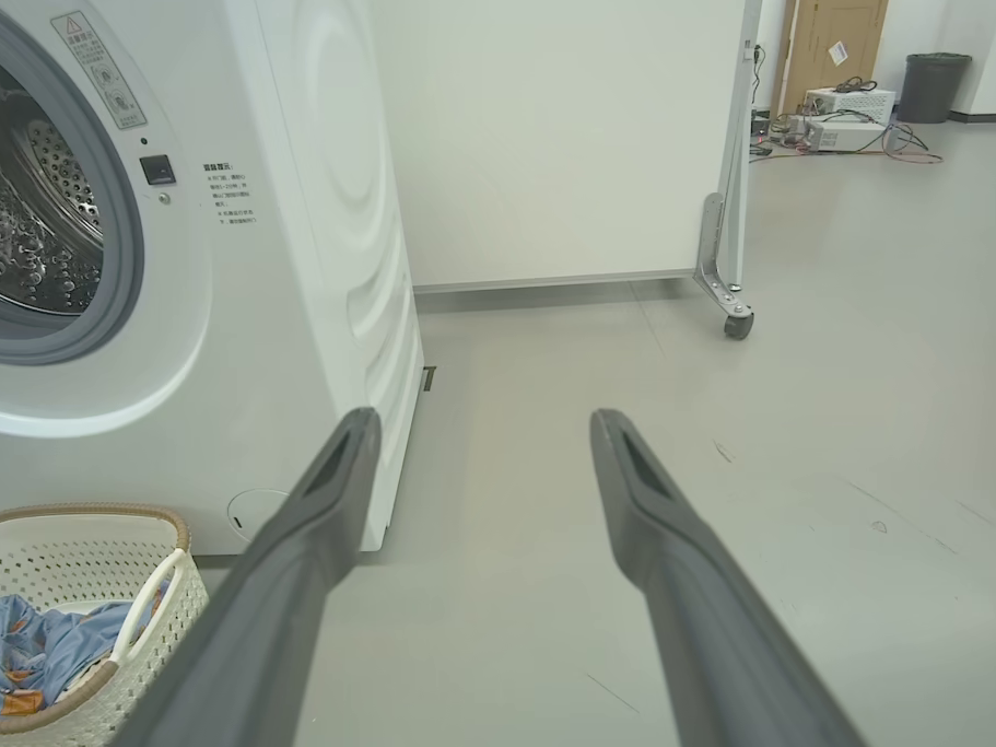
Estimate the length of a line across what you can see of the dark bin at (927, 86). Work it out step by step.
True span ≈ 22.8 cm
Opposite edges: (903, 80), (956, 94)
Span in pixels = √((956 − 903)² + (94 − 80)²) = 55 px
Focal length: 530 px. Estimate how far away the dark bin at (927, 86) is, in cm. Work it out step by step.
Distance from the camera = focal length × true span ÷ span in pixels = 530 × 22.8 ÷ 55 = 219.7 cm
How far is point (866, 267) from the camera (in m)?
1.208
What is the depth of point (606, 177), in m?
1.008
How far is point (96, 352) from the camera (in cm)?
52.2
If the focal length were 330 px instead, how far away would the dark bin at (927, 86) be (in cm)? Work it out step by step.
Distance from the camera = focal length × true span ÷ span in pixels = 330 × 22.8 ÷ 55 = 136.8 cm
